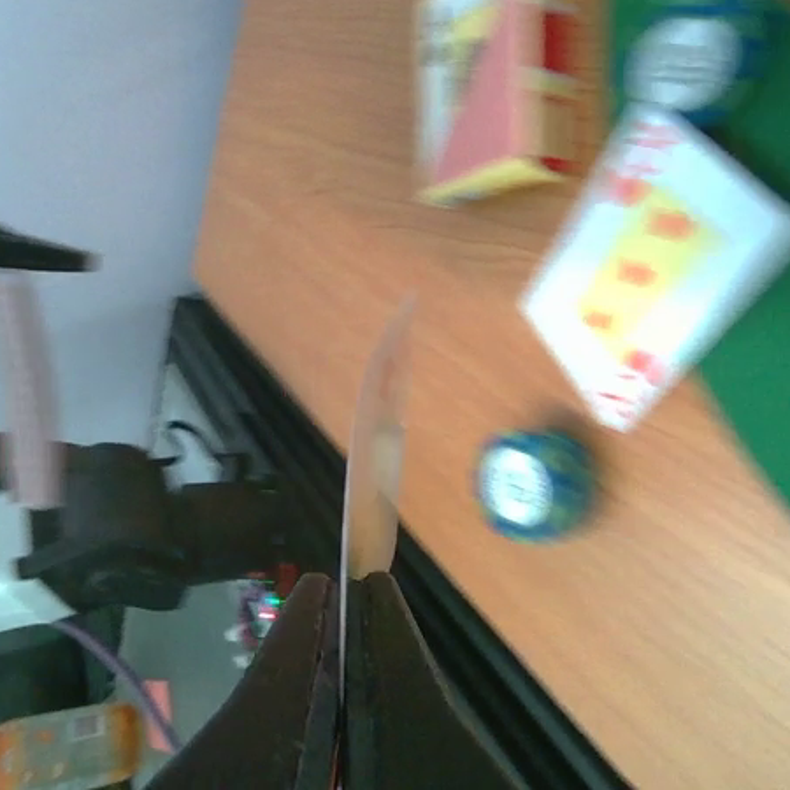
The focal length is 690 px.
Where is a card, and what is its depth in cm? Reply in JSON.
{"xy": [676, 237], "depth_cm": 20.8}
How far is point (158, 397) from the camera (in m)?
0.714
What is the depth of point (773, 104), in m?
0.190
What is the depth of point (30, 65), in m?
0.535
